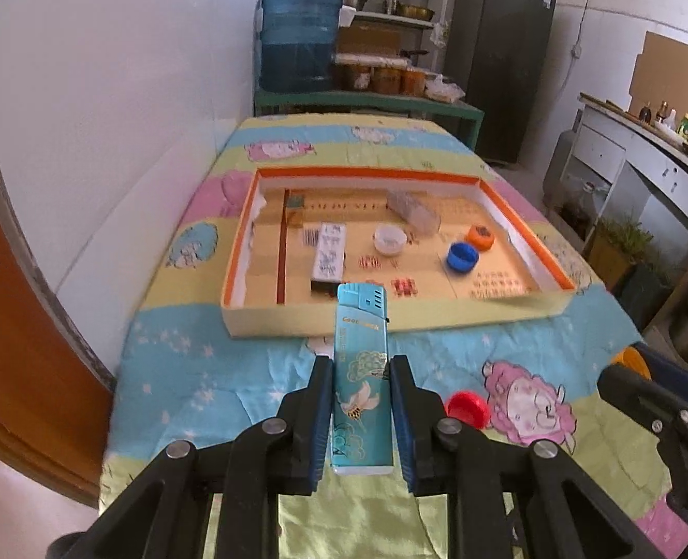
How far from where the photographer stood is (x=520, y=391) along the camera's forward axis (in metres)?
0.197

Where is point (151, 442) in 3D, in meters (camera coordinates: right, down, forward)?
(-0.122, 0.100, 0.153)

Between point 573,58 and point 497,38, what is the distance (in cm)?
59.8

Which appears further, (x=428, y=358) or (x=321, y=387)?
(x=428, y=358)

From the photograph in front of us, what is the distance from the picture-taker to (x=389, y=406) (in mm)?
113

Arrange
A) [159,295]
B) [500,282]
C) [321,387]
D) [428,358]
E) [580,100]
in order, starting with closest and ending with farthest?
[321,387]
[428,358]
[159,295]
[500,282]
[580,100]

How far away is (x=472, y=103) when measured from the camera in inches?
68.65

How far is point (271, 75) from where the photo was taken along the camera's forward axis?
0.880 metres

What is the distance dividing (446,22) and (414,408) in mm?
2318

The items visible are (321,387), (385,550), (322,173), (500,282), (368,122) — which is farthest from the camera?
(368,122)

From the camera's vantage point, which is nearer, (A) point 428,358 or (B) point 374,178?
(A) point 428,358

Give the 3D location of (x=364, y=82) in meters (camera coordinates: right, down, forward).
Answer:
(0.062, -0.682, 0.952)

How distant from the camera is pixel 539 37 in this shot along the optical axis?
136.0 cm

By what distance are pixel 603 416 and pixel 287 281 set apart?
29.1 cm

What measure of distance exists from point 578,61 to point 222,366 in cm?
252.5

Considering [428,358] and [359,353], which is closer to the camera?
[359,353]

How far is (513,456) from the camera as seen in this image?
0.216 feet

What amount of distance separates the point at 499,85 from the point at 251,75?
1715 mm

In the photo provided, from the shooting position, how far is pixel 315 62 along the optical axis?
0.876m

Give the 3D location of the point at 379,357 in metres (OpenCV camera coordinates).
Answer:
(0.014, 0.031, 0.125)

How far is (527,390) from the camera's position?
0.197m

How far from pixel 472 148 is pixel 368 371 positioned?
3.928 ft

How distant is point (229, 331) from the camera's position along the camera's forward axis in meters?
0.213
